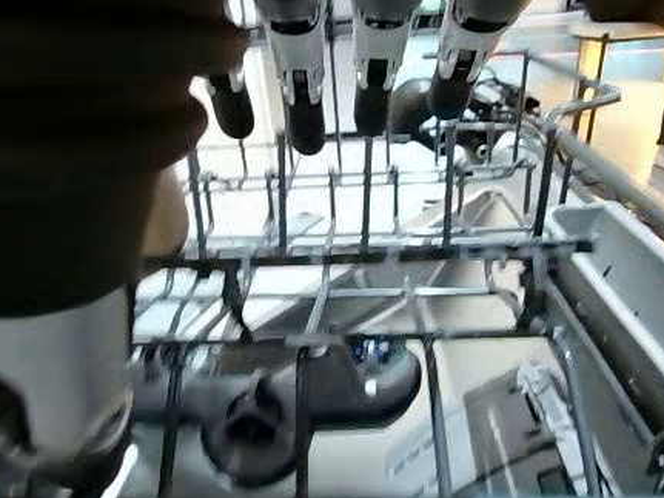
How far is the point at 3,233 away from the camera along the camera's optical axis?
0.071m

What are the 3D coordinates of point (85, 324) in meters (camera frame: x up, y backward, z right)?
(-0.014, -0.090, -0.047)

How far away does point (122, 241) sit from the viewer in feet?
0.274

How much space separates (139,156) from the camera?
0.064 meters

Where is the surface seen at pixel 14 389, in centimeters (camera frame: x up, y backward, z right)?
(-2.8, -9.3, -6.3)

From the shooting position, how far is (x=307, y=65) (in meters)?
0.163

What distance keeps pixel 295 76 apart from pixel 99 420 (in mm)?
123

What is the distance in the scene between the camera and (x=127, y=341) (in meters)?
0.104

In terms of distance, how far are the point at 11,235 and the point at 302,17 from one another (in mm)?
88

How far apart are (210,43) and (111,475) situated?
12.8cm

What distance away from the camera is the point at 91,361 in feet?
0.316

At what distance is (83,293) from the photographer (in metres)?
0.086

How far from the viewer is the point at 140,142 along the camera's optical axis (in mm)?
63

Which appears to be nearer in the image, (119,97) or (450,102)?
(119,97)

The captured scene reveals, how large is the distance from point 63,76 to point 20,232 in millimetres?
30

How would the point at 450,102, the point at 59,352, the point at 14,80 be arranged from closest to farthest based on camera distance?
1. the point at 14,80
2. the point at 59,352
3. the point at 450,102

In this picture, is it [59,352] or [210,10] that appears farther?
[59,352]

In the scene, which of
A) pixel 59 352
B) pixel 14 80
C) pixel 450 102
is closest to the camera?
pixel 14 80

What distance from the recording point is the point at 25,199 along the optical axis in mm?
67

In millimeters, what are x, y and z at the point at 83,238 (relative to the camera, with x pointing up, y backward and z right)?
(2, -78, -41)

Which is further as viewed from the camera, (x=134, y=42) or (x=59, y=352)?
(x=59, y=352)
